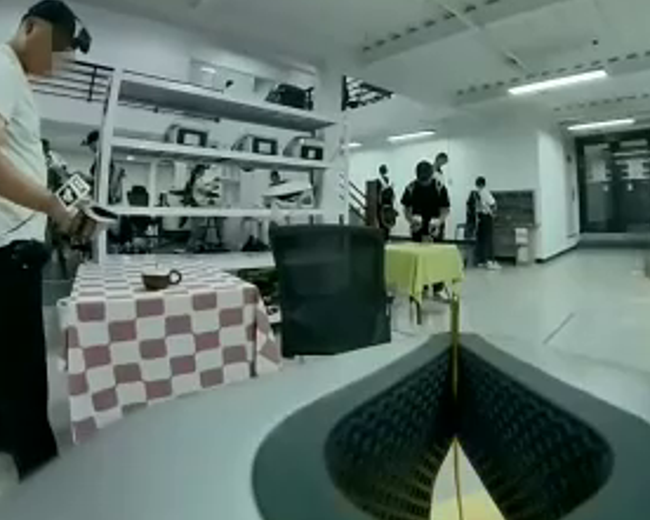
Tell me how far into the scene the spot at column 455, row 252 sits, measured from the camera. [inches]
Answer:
133.9 inches
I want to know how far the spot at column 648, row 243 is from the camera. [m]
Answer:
4.521 metres
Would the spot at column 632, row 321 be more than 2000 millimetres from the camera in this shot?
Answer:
yes
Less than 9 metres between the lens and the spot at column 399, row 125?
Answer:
yes
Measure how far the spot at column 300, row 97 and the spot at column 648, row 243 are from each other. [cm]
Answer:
613.6 centimetres
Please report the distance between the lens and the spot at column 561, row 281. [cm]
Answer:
402.1 centimetres
